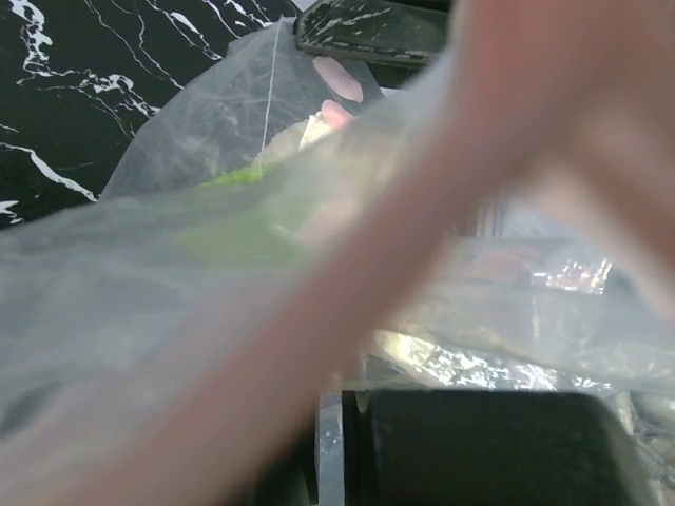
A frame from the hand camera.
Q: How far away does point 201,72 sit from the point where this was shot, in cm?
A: 37.9 cm.
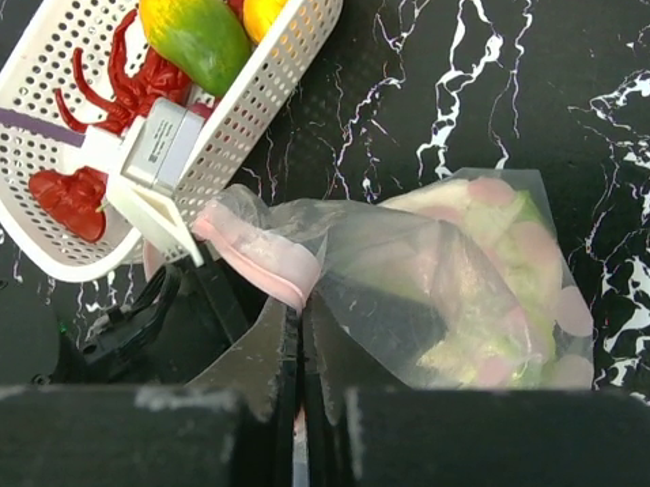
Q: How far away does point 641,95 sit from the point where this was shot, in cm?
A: 33.7 cm.
